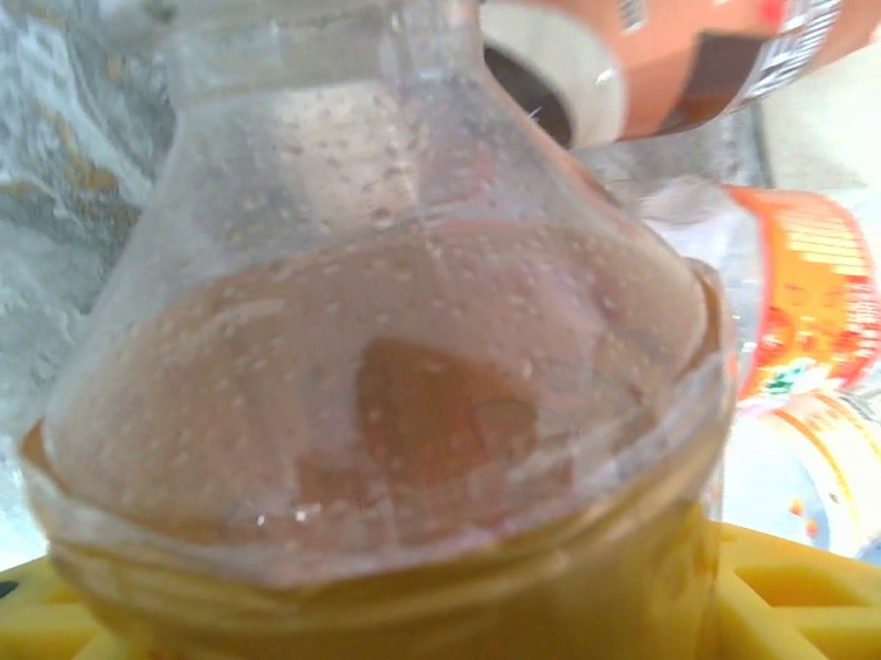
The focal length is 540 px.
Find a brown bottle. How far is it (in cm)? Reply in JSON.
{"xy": [625, 69], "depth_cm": 9.5}
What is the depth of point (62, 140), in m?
0.091
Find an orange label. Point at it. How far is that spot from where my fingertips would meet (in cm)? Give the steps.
Where the fingertips would meet: at (454, 533), depth ≈ 9.3 cm
Orange label: at (821, 310), depth ≈ 12.6 cm
Ahead = object depth − fingertip depth = 12.6 − 9.3 = 3.3 cm
Right of the fingertips ≈ 8.7 cm
Down from the fingertips ≈ -4.0 cm
Distance = √(ahead² + right² + down²) = √(3.3² + 8.7² + (-4.0)²) = 10.1 cm
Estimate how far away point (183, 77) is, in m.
0.095
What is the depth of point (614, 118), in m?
0.099
